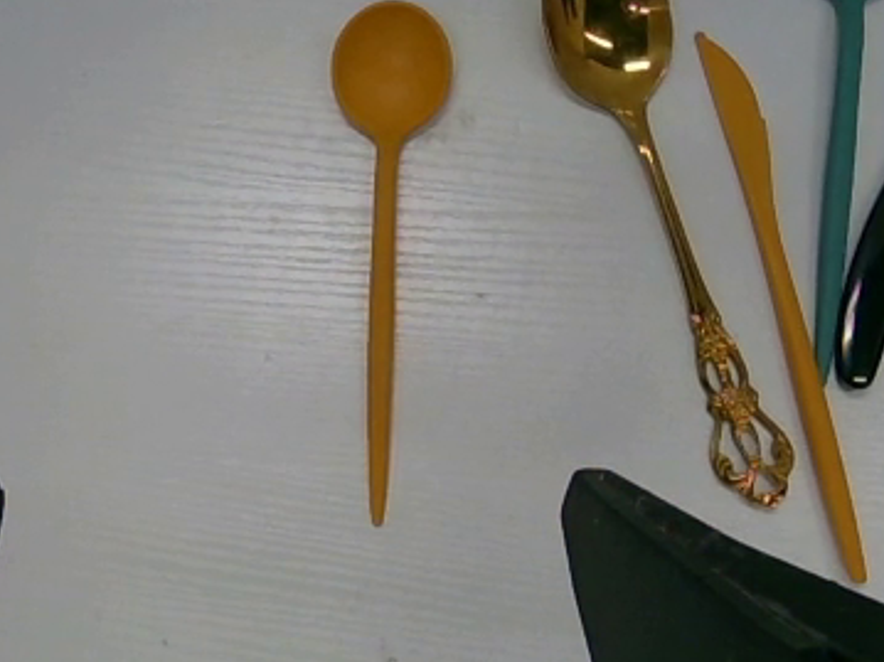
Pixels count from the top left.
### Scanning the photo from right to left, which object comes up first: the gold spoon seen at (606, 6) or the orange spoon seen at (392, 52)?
The gold spoon

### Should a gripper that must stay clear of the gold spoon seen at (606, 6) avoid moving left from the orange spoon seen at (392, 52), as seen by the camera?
No

